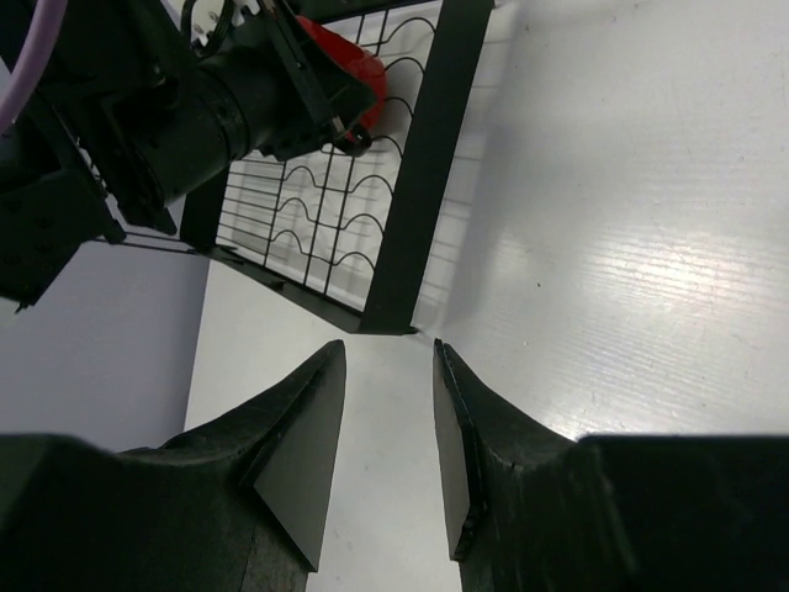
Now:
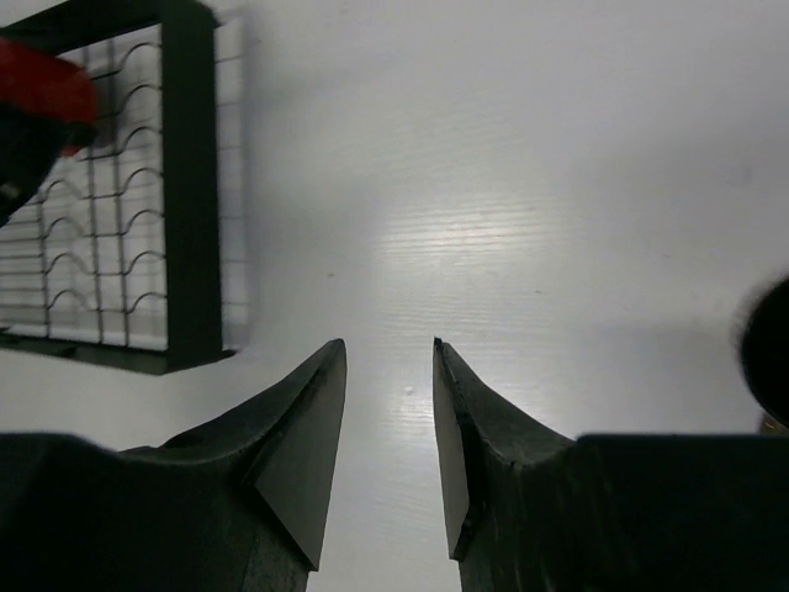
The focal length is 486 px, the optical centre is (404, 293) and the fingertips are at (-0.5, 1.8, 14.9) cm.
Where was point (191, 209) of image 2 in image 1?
[422, 184]
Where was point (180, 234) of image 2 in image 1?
[406, 207]
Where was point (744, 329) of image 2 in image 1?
out of view
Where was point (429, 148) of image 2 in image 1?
[701, 175]
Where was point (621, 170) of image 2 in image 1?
out of view
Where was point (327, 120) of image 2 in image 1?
[584, 121]
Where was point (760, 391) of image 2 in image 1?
out of view
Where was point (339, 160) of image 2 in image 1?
[585, 167]
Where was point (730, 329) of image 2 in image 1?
out of view
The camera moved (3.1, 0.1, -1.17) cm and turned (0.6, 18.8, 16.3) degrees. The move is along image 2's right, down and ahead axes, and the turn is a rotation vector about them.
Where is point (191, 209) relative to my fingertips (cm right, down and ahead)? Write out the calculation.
In image 1: (422, 184)
Lens distortion: small
Corrected for the turn = (422, 184) rotated by (-0.6, -18.8, -16.3) degrees = (228, 206)
Parallax in x = 228 - 191 = 37 px
Pixels from centre = 228 - 404 = -176 px
Depth = (focal length * move right - pixels from centre * move ahead) / parallax = (486 * 3.1 - (-176) * (-1.17)) / 37 = (1506.6 - 205.92) / 37 = 1300.68 / 37 = 35.2 cm
Right of the camera = (x - centre x) * depth / focal length = (191 - 404) * 35.2 / 486 = -15.4 cm
Down from the camera = (y - centre y) * depth / focal length = (209 - 293) * 35.2 / 486 = -6.1 cm
Offset = (right, down, depth) - fingertips = (-15.4, -6.1, 35.2) - (-0.5, 1.8, 14.9) = (-14.9, -7.9, 20.3) cm
Between the fingers? no
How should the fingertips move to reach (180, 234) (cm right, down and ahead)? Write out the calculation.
In image 1: (406, 207)
Lens distortion: small
Corrected for the turn = (406, 207) rotated by (-0.6, -18.8, -16.3) degrees = (217, 234)
Parallax in x = 217 - 180 = 37 px
Pixels from centre = 217 - 404 = -187 px
Depth = (focal length * move right - pixels from centre * move ahead) / parallax = (486 * 3.1 - (-187) * (-1.17)) / 37 = (1506.6 - 218.79) / 37 = 1287.81 / 37 = 34.8 cm
Right of the camera = (x - centre x) * depth / focal length = (180 - 404) * 34.8 / 486 = -16.0 cm
Down from the camera = (y - centre y) * depth / focal length = (234 - 293) * 34.8 / 486 = -4.2 cm
Offset = (right, down, depth) - fingertips = (-16.0, -4.2, 34.8) - (-0.5, 1.8, 14.9) = (-15.5, -6.0, 19.9) cm
Between the fingers? no
